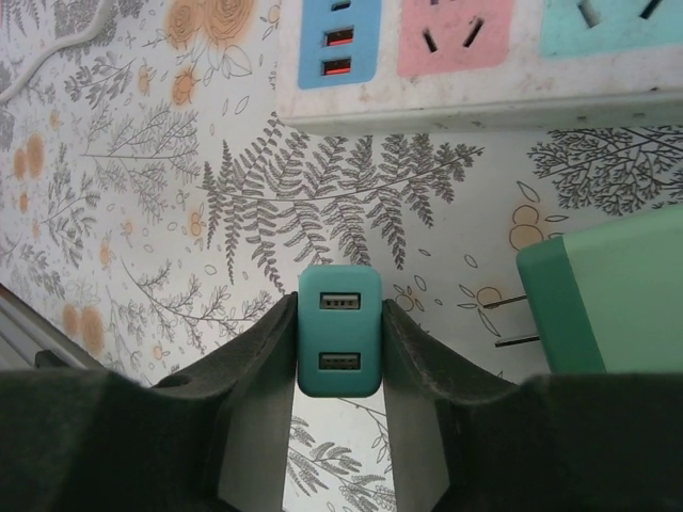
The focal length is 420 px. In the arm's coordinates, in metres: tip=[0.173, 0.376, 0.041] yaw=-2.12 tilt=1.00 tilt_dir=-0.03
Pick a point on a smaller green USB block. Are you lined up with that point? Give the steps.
Smaller green USB block: pixel (339, 296)
Spot straight below the gripper: (385, 297)
Offset right in the picture ≈ 0.013 m (as if seen from straight overhead; perspective puts the point's pixel left of the landing spot)
Offset up in the picture ≈ 0.007 m
Picture right, in the arm's axes = (cos(yaw), sin(yaw)) = (cos(-2.12), sin(-2.12)) = (-0.522, -0.853)
Picture up, in the arm's axes = (-sin(yaw), cos(yaw)) = (0.853, -0.522)
Move = offset right · picture right + offset up · picture up = 0.013 · (-0.522, -0.853) + 0.007 · (0.853, -0.522) = (-0.001, -0.015) m
Target = tip + move = (0.173, 0.376) + (-0.001, -0.015) = (0.172, 0.361) m
Distance to move = √((-0.001)² + (-0.015)²) = 0.015 m
Lined up (within 0.02 m)? 0.015 < 0.02, so yes
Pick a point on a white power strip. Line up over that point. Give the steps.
White power strip: pixel (463, 64)
Spot straight below the gripper: (385, 297)
Offset right in the picture ≈ 0.043 m
Offset up in the picture ≈ 0.075 m
Picture right, in the arm's axes = (cos(yaw), sin(yaw)) = (cos(-2.12), sin(-2.12)) = (-0.522, -0.853)
Picture up, in the arm's axes = (-sin(yaw), cos(yaw)) = (0.853, -0.522)
Move = offset right · picture right + offset up · picture up = 0.043 · (-0.522, -0.853) + 0.075 · (0.853, -0.522) = (0.042, -0.076) m
Target = tip + move = (0.173, 0.376) + (0.042, -0.076) = (0.215, 0.300) m
Distance to move = √(0.042² + (-0.076)²) = 0.087 m
Lined up already (within 0.02 m)? 0.087 ≥ 0.02, so no
